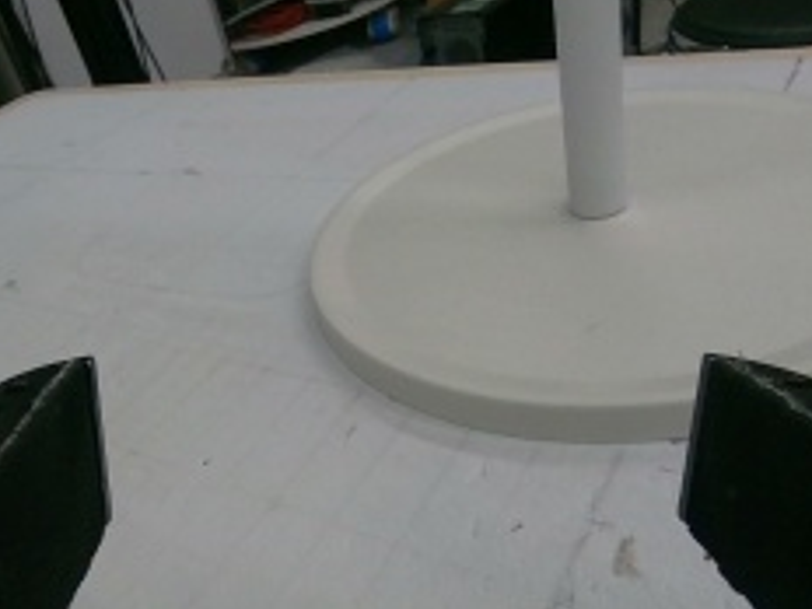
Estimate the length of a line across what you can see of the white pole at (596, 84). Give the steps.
Actual size ≈ 1.8 cm
Edges: (561, 86), (620, 83)
Size in pixels = √((620 - 561)² + (86 - 83)²) = 59 px
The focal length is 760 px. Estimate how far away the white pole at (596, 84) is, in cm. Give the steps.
Depth = focal length · actual size / size in pixels = 760 · 1.8 / 59 = 23.2 cm
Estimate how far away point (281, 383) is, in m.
0.251
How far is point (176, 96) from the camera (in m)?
0.557
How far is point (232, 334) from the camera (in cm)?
28.3
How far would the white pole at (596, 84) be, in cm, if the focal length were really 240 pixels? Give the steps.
Depth = focal length · actual size / size in pixels = 240 · 1.8 / 59 = 7.3 cm
